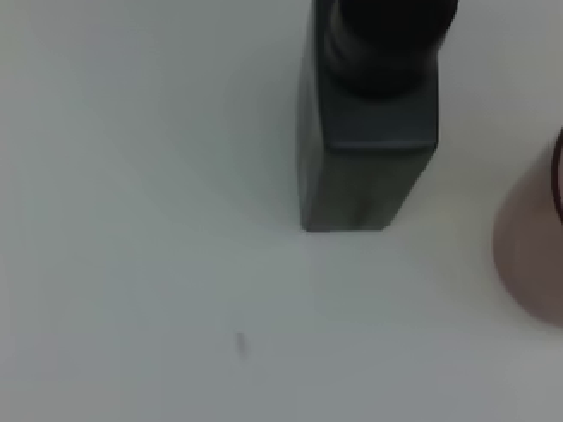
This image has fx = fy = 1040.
Give the 3D distance separating the spot at (478, 16) and the spot at (529, 256). Roughly is fine. -> about 12cm
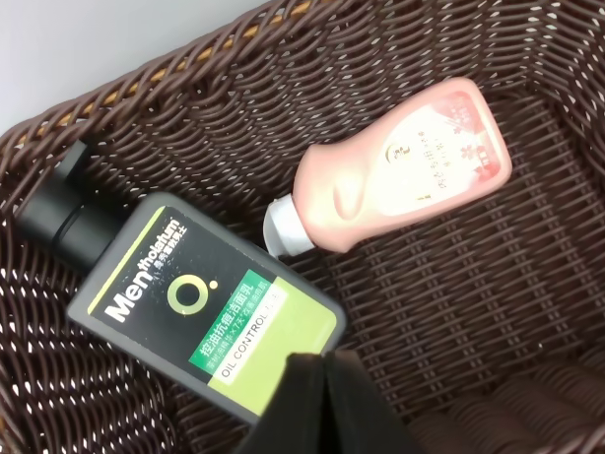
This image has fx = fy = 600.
Give the 3D distance separating the spot at (196, 272) and the spot at (218, 150). Roughly is fine. -> about 6cm
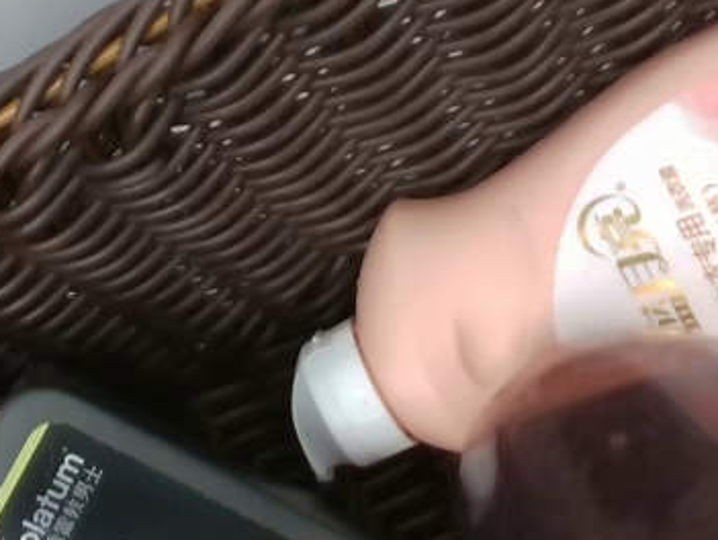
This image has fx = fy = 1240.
Give the 3D distance separating the spot at (592, 9) and the spot at (696, 528). Roughly is fine. -> about 9cm
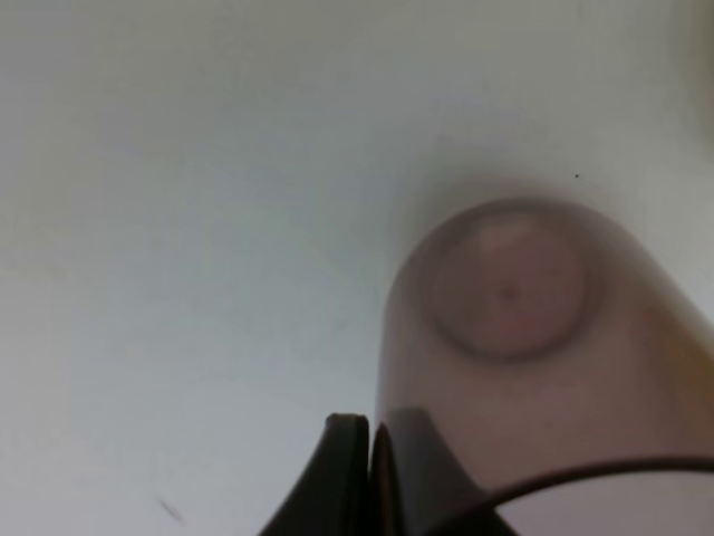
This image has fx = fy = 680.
Give the 3D distance separating the spot at (65, 134) and the spot at (655, 350). Roughly is fine. -> about 15cm
